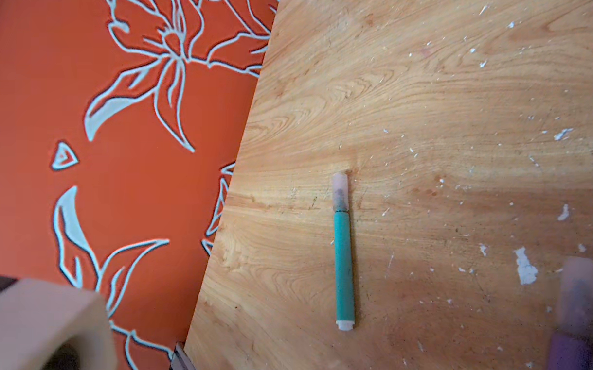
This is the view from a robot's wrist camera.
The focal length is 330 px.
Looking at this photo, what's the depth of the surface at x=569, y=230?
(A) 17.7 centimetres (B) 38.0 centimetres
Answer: (A) 17.7 centimetres
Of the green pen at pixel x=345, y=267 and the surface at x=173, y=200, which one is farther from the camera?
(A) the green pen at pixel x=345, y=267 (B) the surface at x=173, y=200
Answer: (B) the surface at x=173, y=200
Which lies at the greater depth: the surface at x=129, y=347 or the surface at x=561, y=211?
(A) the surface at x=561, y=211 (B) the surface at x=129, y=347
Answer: (B) the surface at x=129, y=347
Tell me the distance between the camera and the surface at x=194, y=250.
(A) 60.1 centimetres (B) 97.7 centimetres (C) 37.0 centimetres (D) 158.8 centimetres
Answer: (A) 60.1 centimetres
